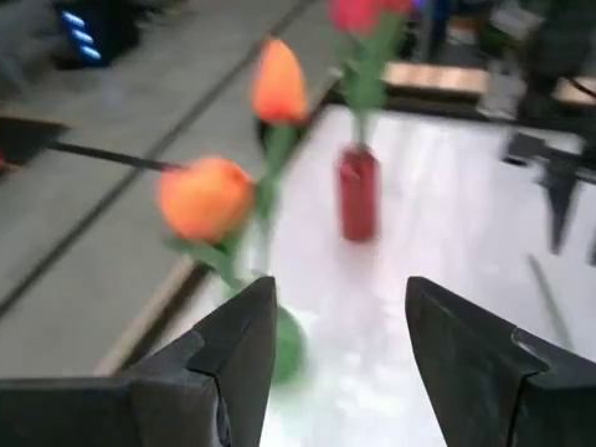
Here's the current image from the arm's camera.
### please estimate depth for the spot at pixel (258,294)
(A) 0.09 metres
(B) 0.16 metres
A

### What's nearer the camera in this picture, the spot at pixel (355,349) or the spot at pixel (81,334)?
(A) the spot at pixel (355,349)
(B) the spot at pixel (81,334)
A

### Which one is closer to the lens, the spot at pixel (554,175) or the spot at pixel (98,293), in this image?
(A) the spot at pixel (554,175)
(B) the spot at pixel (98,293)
A

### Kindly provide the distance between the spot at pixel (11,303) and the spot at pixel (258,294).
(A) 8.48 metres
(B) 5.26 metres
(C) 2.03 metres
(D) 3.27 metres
C

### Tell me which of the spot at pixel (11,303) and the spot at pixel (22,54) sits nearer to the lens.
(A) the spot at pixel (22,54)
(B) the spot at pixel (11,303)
B

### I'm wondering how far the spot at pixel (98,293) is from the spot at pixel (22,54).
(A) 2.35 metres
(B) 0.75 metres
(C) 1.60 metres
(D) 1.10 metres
A

